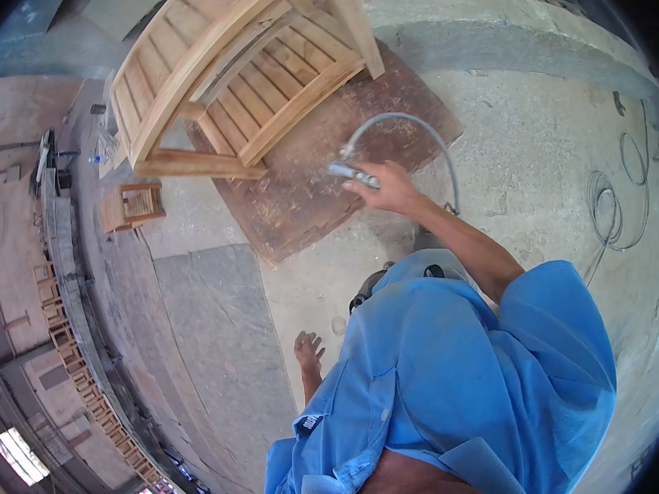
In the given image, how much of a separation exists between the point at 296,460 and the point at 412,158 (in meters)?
0.655

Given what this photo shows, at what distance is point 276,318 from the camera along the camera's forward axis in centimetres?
160.6

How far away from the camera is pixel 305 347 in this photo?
0.633 m

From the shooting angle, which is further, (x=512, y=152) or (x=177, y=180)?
(x=177, y=180)

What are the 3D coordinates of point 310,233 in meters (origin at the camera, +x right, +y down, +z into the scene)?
(-0.055, -0.039, 0.733)

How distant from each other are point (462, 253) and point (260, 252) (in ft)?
2.012

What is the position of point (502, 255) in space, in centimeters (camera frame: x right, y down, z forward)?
(26.2, 0.9, 31.8)

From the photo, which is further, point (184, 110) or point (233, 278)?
point (233, 278)

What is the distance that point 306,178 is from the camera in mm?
703

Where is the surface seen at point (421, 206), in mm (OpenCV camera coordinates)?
(149, -66, 388)

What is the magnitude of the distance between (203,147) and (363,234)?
88.5cm

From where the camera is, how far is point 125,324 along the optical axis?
2502 mm

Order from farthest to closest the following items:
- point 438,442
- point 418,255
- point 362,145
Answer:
point 362,145, point 418,255, point 438,442

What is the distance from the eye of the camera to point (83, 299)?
96.31 inches

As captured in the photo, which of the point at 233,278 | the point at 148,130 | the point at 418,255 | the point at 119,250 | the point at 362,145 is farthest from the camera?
the point at 119,250

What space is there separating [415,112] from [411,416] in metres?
0.651

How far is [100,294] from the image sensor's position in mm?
2679

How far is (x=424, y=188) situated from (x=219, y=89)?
100.5 centimetres

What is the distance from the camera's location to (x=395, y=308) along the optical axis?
1.242 feet

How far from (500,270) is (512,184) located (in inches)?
41.18

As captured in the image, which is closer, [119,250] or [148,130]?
[148,130]

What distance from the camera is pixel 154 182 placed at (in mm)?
1698

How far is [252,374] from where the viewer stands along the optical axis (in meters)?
1.785
